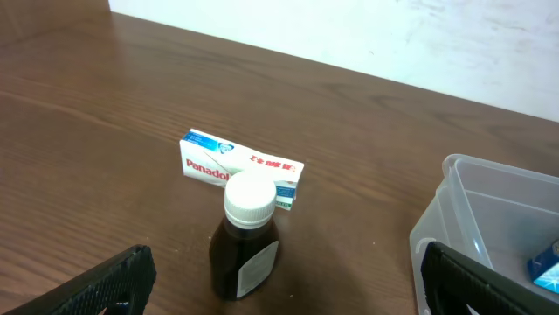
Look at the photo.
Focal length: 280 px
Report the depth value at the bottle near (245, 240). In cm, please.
17.1 centimetres

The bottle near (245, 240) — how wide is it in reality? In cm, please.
4.3 centimetres

